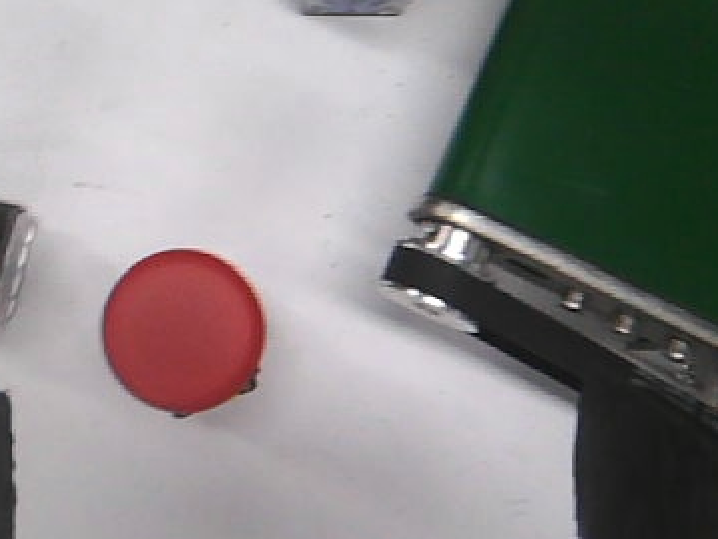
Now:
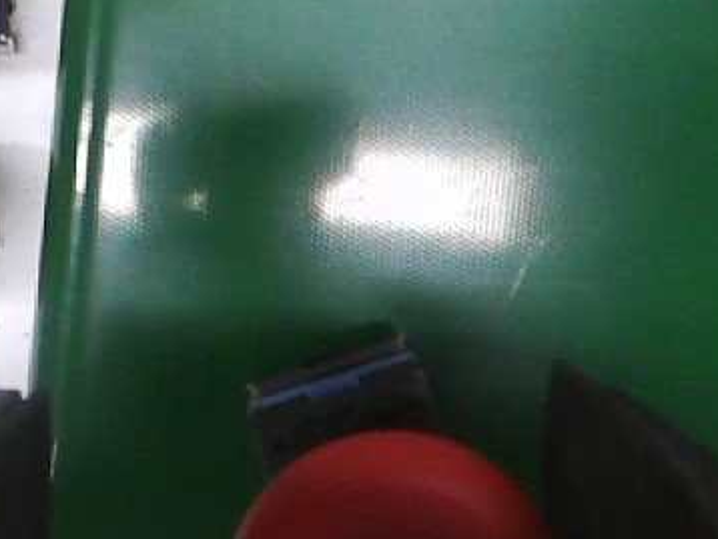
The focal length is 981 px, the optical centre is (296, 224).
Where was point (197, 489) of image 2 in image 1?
[616, 136]
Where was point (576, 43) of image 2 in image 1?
out of view
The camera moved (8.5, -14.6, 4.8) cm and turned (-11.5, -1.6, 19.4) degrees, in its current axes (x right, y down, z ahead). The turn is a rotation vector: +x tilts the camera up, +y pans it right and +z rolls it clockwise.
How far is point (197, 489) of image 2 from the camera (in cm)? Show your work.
Match in image 1: (616, 136)
Lens distortion: small
Corrected for the turn = (616, 136) rotated by (11.5, 1.6, -19.4) degrees = (578, -182)
Shift in y = -182 − 489 = -671 px
Pixels from centre = -182 − 224 = -406 px
Depth = (focal length × move down − pixels from centre × move ahead) ÷ shift = (981 × (-14.6) − (-406) × 4.8) ÷ (-671) = (-14322.6 − (-1948.8)) ÷ (-671) = -12373.8 ÷ (-671) = 18.4 cm
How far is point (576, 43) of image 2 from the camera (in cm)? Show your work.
Match in image 1: out of view, so can't triangulate
Estimated depth ≈ 18.1 cm
